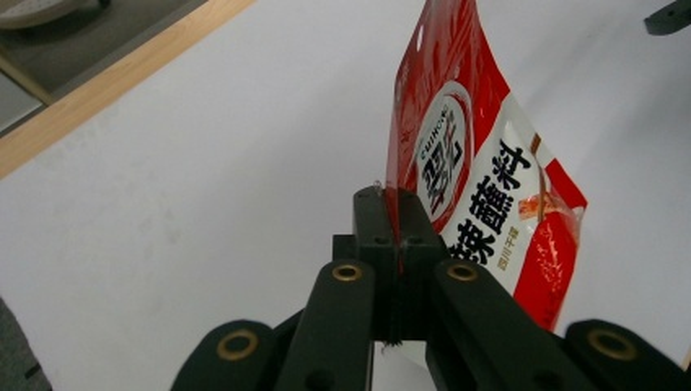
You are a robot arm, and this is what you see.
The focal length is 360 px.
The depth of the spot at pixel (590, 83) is 317 millimetres.
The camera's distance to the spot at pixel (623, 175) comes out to 272 millimetres.
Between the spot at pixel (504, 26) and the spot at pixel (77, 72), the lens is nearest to the spot at pixel (504, 26).
